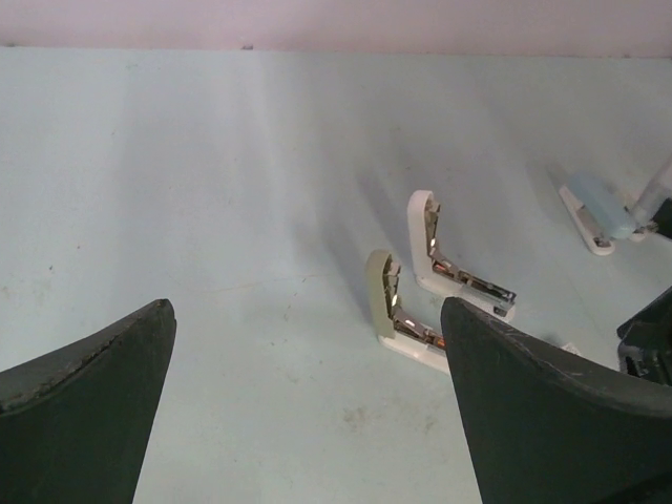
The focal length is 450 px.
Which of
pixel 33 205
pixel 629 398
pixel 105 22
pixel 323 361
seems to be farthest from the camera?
pixel 105 22

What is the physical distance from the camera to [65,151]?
50.3 centimetres

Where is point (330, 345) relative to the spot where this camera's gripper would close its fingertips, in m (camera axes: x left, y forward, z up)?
(-0.003, 0.279, -0.071)

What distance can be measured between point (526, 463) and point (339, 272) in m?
0.39

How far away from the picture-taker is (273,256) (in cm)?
47.1

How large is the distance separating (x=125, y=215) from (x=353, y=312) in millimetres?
261

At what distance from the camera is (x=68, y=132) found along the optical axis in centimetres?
51.9

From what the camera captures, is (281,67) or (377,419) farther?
(281,67)

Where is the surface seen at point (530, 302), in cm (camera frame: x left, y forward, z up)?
(-20.8, 49.2, -5.5)

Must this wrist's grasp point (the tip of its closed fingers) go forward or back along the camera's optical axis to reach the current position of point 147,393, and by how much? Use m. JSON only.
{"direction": "back", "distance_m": 0.029}

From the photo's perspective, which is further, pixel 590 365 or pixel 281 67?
pixel 281 67

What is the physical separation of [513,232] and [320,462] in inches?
13.55

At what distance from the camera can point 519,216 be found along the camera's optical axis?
1.836 ft

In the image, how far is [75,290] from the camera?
0.41 meters

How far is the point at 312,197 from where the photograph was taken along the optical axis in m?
0.52

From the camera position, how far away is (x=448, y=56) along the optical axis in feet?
2.40

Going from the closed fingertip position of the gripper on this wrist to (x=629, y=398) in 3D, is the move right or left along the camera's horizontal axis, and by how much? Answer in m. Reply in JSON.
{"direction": "right", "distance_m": 0.053}

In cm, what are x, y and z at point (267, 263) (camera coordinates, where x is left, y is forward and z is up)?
(7.2, 46.6, -1.1)

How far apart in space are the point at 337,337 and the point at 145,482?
0.658 feet

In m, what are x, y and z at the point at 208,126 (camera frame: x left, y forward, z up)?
(0.161, 0.560, 0.158)

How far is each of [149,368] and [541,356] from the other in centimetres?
9.8

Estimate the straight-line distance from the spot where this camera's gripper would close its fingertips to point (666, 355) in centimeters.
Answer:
19.3

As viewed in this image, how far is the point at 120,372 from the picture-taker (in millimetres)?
103

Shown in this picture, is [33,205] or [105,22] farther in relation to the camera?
[105,22]

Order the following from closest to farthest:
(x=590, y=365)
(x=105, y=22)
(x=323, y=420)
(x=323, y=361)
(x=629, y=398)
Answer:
(x=629, y=398), (x=590, y=365), (x=323, y=420), (x=323, y=361), (x=105, y=22)

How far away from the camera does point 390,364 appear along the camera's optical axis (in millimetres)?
428

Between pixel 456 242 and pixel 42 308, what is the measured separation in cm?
42.9
